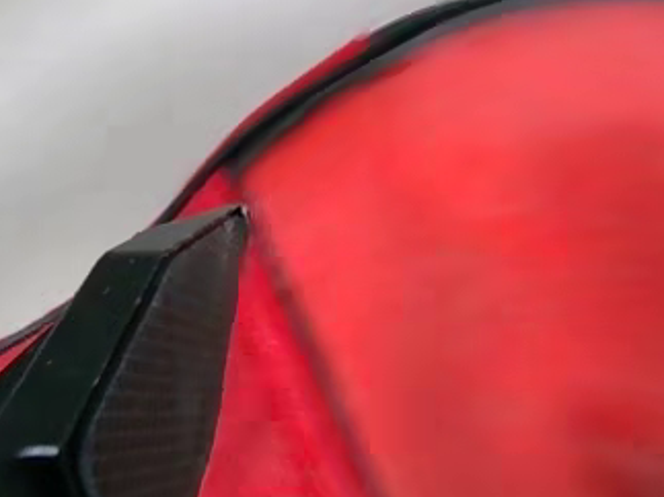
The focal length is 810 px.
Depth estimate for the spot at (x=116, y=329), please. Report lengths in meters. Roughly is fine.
around 0.07 meters
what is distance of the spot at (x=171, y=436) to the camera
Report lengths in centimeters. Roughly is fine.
around 8 centimeters
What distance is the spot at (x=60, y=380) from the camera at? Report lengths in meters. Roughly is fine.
around 0.07 meters
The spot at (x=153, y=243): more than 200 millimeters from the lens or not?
nope
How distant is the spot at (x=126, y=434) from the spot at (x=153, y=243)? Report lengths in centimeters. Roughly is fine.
around 2 centimeters
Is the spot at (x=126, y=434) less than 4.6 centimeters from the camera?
nope
